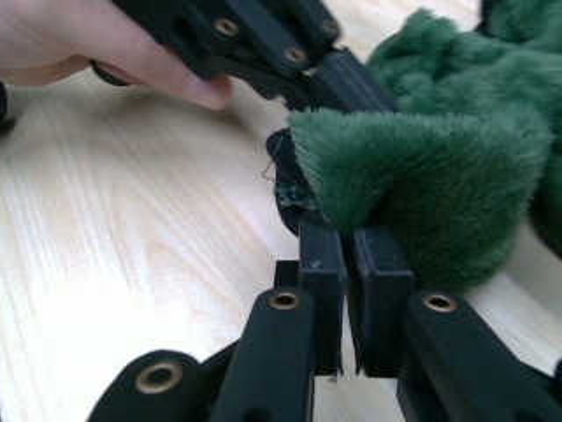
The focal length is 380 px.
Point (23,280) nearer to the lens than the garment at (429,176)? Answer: No
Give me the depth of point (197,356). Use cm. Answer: About 13.4 cm.
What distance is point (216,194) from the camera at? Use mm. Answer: Depth: 173 mm.
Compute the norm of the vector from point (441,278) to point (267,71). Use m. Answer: I'd say 0.084 m.
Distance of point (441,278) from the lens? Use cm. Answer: 9.9 cm or so.
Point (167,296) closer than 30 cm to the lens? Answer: Yes
